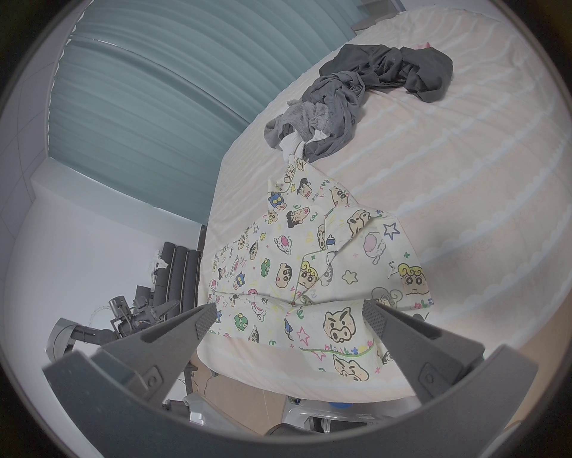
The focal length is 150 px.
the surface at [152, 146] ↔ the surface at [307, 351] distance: 2014mm
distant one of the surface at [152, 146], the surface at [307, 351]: The surface at [152, 146]
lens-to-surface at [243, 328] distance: 327mm
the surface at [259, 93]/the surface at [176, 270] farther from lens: The surface at [176, 270]
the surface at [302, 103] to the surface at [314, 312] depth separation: 159mm
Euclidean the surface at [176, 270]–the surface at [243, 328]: 1922mm
